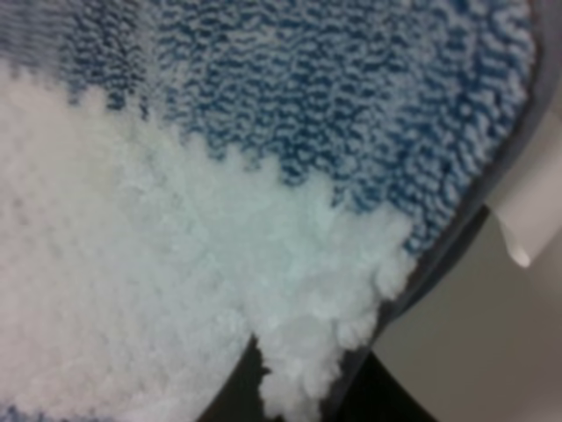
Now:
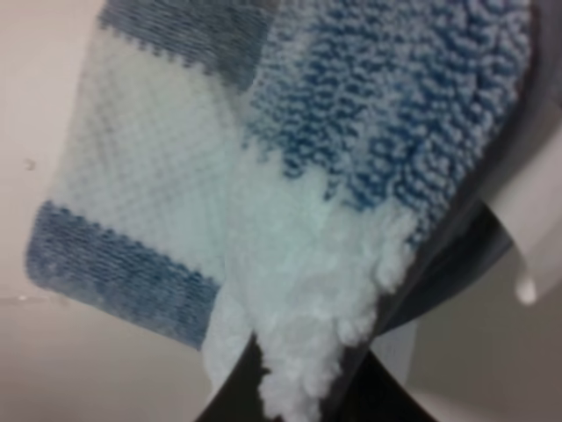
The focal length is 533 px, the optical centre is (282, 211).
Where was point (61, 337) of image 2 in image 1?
out of view
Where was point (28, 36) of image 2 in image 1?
out of view
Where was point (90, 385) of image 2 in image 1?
out of view
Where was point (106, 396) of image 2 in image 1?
out of view
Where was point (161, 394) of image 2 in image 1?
out of view
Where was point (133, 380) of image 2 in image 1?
out of view
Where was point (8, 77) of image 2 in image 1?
out of view
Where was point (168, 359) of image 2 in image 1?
out of view
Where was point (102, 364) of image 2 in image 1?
out of view
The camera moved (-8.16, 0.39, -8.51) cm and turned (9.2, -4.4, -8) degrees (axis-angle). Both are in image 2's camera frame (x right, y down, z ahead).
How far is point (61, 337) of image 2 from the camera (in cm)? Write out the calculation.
In image 1: out of view, so can't triangulate
Estimated depth ≈ 30.8 cm
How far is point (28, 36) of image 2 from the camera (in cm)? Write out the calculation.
In image 1: out of view, so can't triangulate
Estimated depth ≈ 30.4 cm
